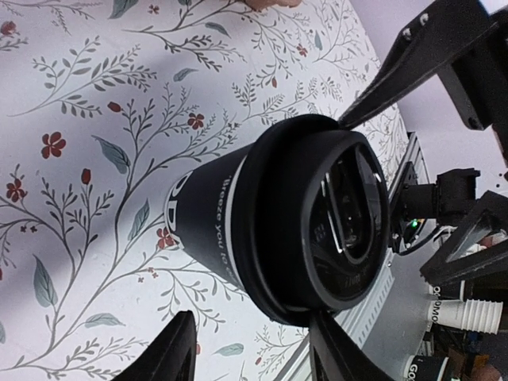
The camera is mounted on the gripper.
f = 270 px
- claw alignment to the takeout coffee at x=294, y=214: 12 millimetres right, then 46 millimetres up
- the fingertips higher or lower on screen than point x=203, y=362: higher
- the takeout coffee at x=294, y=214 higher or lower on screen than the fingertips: higher
